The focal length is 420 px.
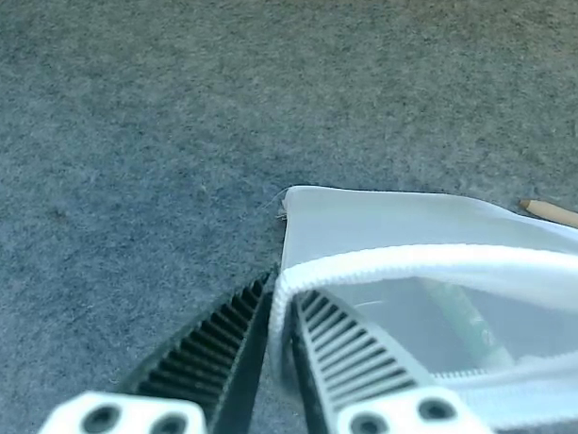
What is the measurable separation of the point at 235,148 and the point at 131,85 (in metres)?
0.113

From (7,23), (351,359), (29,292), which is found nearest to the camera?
(351,359)

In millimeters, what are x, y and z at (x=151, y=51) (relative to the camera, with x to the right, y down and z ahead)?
(-121, -146, 378)

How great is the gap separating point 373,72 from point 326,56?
4.3 centimetres

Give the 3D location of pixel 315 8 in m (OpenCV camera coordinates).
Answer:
(0.024, -0.189, 0.387)

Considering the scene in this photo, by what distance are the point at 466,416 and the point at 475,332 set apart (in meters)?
0.171

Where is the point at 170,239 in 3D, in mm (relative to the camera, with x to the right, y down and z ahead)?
(-84, 16, 301)

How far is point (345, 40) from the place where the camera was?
368mm

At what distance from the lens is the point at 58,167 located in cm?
33.2

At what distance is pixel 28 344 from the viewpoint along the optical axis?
27.6cm

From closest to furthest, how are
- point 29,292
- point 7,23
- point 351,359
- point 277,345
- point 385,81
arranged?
1. point 351,359
2. point 277,345
3. point 29,292
4. point 385,81
5. point 7,23

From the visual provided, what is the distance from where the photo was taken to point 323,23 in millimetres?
378

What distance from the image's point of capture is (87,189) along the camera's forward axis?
1.056 ft

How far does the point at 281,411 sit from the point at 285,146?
0.185 meters

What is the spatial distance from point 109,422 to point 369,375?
0.168ft

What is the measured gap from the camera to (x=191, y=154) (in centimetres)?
32.9

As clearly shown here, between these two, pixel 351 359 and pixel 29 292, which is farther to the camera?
pixel 29 292

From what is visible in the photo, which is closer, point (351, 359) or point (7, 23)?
point (351, 359)

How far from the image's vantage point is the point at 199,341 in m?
0.102

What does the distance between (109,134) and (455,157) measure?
26.8cm

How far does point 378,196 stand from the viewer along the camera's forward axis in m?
0.300

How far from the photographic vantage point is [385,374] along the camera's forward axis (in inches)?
3.59
